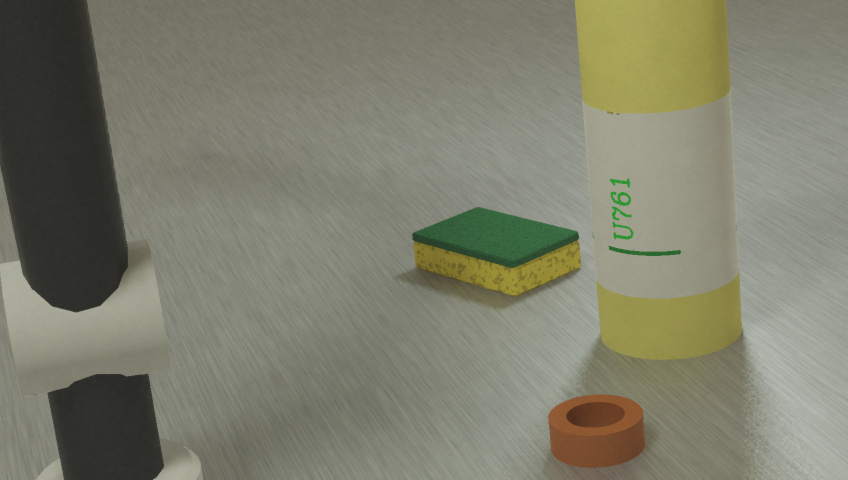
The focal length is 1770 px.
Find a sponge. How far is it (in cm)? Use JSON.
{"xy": [497, 251], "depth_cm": 120.1}
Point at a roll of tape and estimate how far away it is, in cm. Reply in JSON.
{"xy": [596, 431], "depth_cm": 94.7}
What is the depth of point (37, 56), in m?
0.785
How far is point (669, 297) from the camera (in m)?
1.057
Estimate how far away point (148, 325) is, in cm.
86.9
